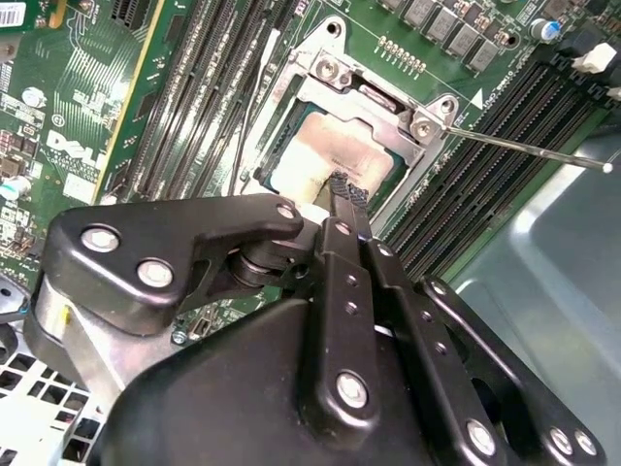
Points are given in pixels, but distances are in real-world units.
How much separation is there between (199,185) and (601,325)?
0.542 feet

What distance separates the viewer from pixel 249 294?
4.36 inches

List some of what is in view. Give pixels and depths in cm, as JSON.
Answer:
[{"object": "cpu", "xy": [320, 156], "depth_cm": 16.2}]

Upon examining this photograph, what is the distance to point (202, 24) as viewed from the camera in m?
0.141

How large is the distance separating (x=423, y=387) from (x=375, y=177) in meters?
0.107

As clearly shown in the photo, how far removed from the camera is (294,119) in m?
0.157

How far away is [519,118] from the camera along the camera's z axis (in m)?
0.159

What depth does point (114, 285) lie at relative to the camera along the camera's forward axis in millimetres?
64

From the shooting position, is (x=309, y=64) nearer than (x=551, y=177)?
Yes

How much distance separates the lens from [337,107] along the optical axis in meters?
0.152

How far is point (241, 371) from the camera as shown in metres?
0.064

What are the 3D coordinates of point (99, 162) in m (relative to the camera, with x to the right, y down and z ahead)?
(-0.093, -0.031, 0.171)

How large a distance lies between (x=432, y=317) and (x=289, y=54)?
0.361ft

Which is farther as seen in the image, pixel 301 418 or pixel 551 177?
pixel 551 177

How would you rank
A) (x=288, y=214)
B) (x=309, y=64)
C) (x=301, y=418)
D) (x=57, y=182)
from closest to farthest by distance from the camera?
1. (x=301, y=418)
2. (x=288, y=214)
3. (x=309, y=64)
4. (x=57, y=182)

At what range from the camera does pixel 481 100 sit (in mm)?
158

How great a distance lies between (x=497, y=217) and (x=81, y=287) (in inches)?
6.98

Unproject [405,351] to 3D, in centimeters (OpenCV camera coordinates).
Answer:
(2.1, 2.7, 8.6)
